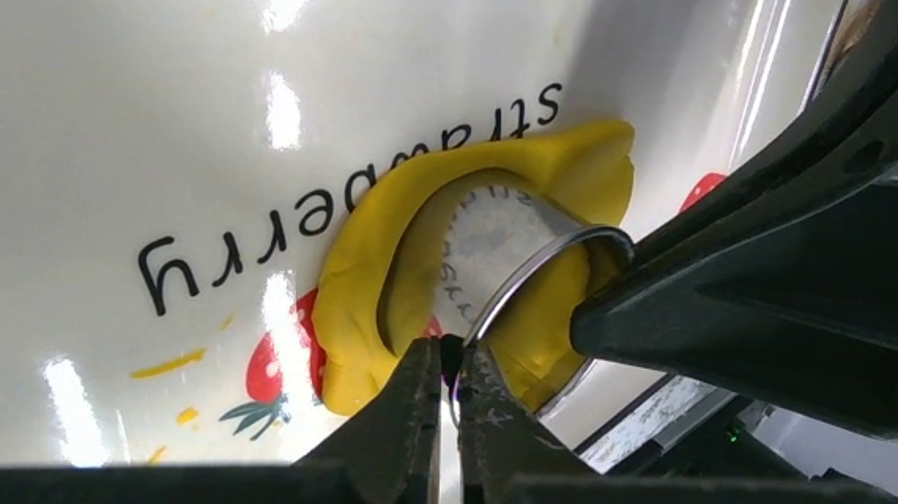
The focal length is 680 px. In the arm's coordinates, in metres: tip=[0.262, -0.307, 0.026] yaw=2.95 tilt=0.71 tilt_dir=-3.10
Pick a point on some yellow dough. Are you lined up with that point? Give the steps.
Yellow dough: at (567, 164)
Where the gripper would land if lowered vertically: (405, 313)
Offset right in the picture ≈ 0.058 m
Offset up in the picture ≈ 0.014 m
Picture right, in the arm's axes = (cos(yaw), sin(yaw)) = (cos(2.95), sin(2.95)) = (-0.982, 0.190)
Picture up, in the arm's axes = (-sin(yaw), cos(yaw)) = (-0.190, -0.982)
Move = offset right · picture right + offset up · picture up = 0.058 · (-0.982, 0.190) + 0.014 · (-0.190, -0.982) = (-0.060, -0.003) m
Target = tip + move = (0.262, -0.307) + (-0.060, -0.003) = (0.202, -0.310) m
Length of the move = √((-0.060)² + (-0.003)²) = 0.060 m
Lined up (within 0.02 m)? 0.060 ≥ 0.02, so no
